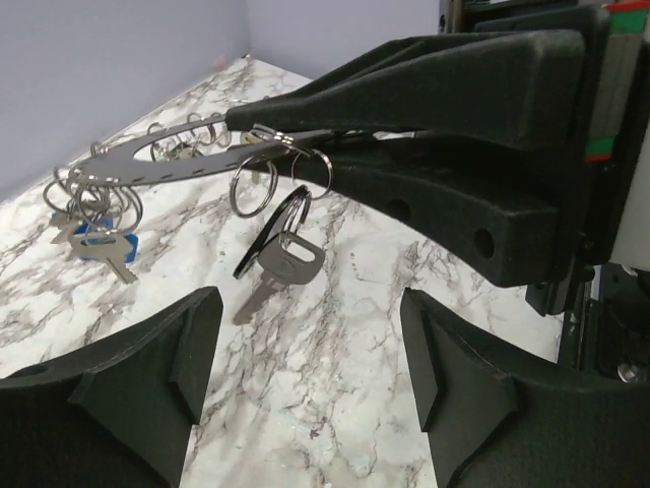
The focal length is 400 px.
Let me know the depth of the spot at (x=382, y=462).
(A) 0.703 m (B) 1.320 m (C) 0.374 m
(C) 0.374 m
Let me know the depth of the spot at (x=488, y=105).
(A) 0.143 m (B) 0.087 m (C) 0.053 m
(B) 0.087 m
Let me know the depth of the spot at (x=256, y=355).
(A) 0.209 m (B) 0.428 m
(B) 0.428 m
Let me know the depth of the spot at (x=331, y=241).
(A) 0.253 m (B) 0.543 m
(B) 0.543 m
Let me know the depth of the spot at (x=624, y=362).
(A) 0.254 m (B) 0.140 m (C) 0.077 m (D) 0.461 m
(D) 0.461 m
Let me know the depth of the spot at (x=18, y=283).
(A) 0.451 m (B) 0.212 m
(A) 0.451 m
